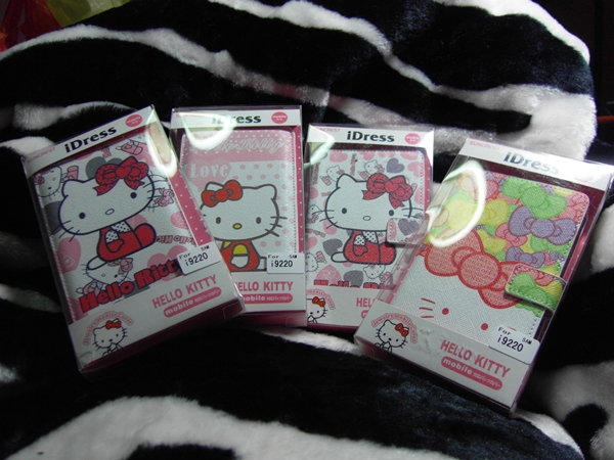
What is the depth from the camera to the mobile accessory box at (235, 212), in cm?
37.6
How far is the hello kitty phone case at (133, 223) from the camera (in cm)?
35.6
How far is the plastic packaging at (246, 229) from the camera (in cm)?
37.6
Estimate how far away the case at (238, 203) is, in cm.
37.6
